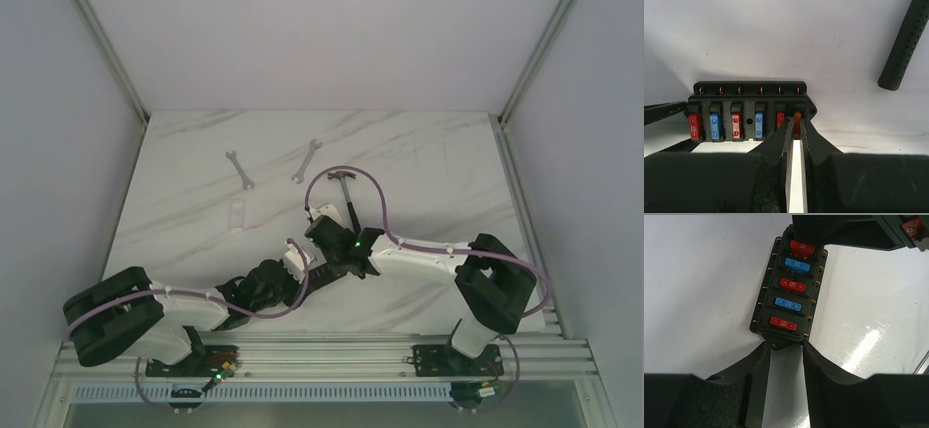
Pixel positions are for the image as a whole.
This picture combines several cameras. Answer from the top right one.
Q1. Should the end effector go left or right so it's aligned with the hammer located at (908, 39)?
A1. right

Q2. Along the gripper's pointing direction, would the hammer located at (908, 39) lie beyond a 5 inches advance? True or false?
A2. false

